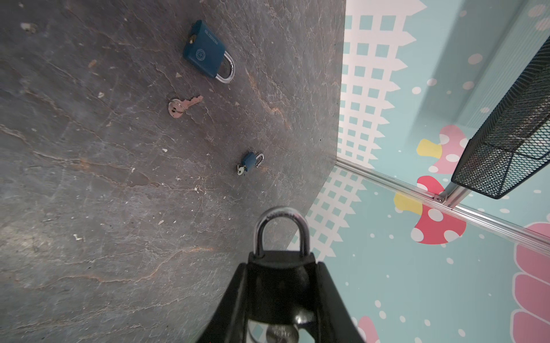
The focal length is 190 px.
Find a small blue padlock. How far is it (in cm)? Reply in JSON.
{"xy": [205, 53], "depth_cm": 19.9}
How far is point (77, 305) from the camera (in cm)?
19.4
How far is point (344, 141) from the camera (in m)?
0.816
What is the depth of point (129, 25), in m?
0.155
